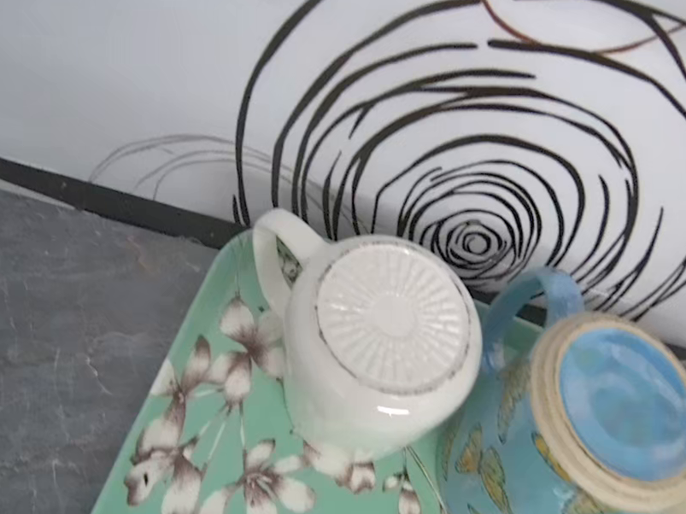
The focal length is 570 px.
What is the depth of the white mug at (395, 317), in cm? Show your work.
Real size ~ 8.9 cm
Edge pixels: (284, 343), (471, 301)
Apparent size = sqrt((471 - 284)**2 + (343 - 301)**2) = 192 px
Distance = focal length * real size / apparent size = 570 * 8.9 / 192 = 26.4 cm
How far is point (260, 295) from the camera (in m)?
0.343
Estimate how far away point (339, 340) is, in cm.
24.5
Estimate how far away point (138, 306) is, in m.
0.325
